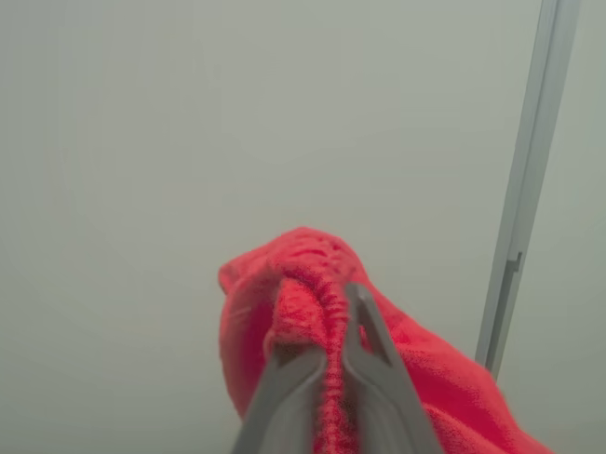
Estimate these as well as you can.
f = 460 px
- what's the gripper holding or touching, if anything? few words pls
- a red cloth
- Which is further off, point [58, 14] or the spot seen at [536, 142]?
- The spot seen at [536, 142]
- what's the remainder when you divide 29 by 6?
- The remainder is 5.
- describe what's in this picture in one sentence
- A gripper at the bottom of the frame has a bunched-up red cloth at its jaws, in front of a plain pale surface with a grey strip running up the right side.
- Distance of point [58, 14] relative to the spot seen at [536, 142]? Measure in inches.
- About 24.6 inches
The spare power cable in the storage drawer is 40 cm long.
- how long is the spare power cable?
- The spare power cable is 40 cm long.
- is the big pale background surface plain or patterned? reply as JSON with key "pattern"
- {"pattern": "plain"}
